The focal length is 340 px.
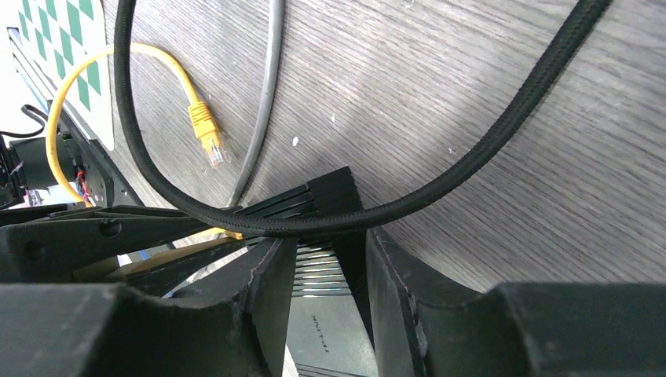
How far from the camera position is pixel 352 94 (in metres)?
0.145

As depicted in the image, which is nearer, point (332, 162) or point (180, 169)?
point (332, 162)

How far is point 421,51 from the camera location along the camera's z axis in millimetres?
121

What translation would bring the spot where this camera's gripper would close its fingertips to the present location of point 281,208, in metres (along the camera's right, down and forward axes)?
(-0.020, -0.009, 0.000)

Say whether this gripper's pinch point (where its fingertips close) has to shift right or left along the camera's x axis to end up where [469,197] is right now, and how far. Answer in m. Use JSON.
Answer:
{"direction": "right", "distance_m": 0.052}

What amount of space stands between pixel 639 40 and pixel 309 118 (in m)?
0.121

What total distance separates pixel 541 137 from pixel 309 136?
0.101 meters

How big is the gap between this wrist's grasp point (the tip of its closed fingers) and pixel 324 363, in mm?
70

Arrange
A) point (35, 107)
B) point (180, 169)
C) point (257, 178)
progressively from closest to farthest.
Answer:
point (257, 178) < point (180, 169) < point (35, 107)

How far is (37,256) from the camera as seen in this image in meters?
0.121

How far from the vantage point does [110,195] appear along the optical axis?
0.407m

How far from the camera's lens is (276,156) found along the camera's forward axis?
0.190 metres

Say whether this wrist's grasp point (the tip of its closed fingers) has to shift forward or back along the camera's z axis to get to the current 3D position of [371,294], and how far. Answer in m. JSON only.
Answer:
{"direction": "back", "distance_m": 0.034}

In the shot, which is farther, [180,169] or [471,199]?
[180,169]

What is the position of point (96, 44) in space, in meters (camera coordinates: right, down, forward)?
(-0.229, -0.139, 0.322)

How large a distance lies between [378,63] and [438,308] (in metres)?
0.110

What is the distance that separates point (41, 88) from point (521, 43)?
0.668 meters

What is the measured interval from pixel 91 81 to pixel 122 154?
0.281 feet

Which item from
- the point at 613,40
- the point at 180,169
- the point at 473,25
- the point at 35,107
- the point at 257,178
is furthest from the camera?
the point at 35,107

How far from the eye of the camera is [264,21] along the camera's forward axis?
0.551 feet

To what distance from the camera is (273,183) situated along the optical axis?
0.198 metres

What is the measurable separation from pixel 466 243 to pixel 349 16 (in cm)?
10.1

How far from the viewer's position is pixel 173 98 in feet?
0.822

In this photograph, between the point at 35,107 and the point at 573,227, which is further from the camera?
the point at 35,107

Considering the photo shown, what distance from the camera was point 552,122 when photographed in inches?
3.96

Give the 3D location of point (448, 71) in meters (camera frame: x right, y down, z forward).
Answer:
(0.039, -0.041, 0.117)

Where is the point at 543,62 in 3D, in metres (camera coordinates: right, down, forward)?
(0.060, -0.037, 0.097)
